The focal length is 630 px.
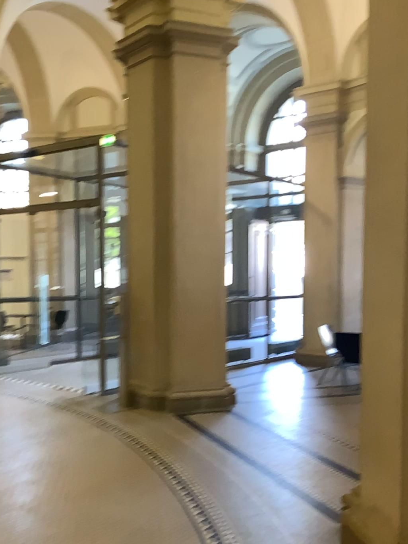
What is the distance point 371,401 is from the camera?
3227 millimetres

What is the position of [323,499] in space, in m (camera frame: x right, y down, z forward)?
(0.81, 1.54, 4.21)

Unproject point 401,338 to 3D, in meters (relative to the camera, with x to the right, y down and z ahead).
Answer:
(0.94, 0.32, 3.00)

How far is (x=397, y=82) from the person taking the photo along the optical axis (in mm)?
3019

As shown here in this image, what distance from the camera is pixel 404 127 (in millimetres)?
2991

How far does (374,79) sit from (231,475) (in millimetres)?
2977

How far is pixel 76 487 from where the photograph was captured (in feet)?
14.6

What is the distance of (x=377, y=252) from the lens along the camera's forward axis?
319 centimetres

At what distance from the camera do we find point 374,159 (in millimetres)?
3197

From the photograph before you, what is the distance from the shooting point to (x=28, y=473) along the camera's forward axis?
4.75 meters

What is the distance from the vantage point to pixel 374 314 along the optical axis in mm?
3236

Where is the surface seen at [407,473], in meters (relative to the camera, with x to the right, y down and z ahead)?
(0.96, 0.95, 2.96)

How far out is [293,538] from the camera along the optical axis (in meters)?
3.60
